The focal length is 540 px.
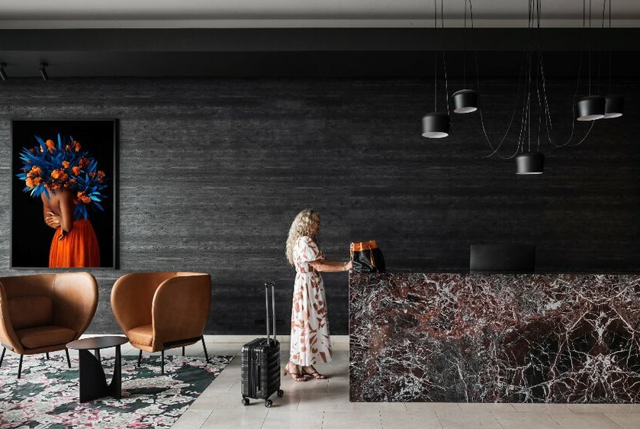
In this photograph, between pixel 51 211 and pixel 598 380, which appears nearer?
pixel 598 380

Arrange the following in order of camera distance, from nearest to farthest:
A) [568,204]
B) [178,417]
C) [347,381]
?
1. [178,417]
2. [347,381]
3. [568,204]

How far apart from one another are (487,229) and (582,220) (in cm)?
116

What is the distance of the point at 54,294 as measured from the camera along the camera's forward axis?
19.6 feet

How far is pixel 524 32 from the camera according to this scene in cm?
584

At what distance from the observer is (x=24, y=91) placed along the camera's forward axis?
680 cm

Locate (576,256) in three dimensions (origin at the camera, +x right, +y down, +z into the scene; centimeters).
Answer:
(312, 52, 665)

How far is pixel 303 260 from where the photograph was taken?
16.8 ft

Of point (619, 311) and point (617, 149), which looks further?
point (617, 149)

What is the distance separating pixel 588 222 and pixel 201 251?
4.77 meters

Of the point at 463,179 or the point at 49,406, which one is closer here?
the point at 49,406

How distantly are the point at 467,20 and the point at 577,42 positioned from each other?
117cm

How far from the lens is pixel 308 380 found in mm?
5170

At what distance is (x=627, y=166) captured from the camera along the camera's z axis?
6.67 metres

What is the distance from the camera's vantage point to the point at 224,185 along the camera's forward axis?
6.77 meters

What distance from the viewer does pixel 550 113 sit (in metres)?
6.73

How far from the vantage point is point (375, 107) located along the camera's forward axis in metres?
6.73

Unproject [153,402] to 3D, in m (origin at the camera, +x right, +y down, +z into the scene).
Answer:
(-1.39, 1.57, 4.52)

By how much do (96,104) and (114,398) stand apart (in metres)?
3.78

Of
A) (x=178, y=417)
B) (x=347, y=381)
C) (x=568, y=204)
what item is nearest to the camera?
(x=178, y=417)

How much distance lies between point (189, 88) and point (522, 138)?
418 cm

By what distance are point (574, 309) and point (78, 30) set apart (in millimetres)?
5602

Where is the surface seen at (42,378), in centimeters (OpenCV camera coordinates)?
(-269, 159, 524)
